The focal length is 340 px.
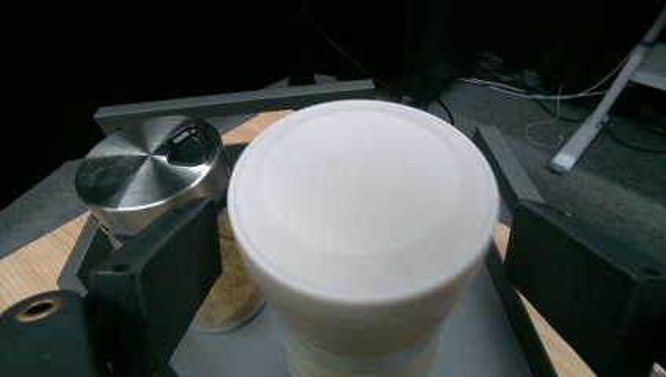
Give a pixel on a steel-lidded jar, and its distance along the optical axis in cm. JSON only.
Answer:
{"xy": [145, 168], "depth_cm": 14.4}

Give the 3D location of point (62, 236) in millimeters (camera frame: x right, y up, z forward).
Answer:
(-324, -58, 406)

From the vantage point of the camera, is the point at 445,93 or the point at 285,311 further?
the point at 445,93

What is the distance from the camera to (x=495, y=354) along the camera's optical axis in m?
0.190

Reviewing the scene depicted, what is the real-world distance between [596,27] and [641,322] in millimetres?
1756

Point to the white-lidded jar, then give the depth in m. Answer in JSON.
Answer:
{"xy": [362, 195], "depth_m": 0.084}

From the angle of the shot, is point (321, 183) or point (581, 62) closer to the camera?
point (321, 183)

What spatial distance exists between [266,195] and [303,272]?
0.023 meters

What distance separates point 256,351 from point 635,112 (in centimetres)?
192.8

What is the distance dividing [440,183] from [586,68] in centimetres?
178.4

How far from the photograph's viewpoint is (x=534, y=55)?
5.230 ft

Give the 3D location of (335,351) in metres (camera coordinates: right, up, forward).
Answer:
(0.001, -0.042, 0.088)

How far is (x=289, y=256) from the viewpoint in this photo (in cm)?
7.4

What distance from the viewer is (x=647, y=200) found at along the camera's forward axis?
3.828 ft

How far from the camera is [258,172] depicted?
0.295ft

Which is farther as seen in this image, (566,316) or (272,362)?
(272,362)

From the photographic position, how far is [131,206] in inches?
5.12

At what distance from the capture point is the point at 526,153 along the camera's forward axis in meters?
1.353

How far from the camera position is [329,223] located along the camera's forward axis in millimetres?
79
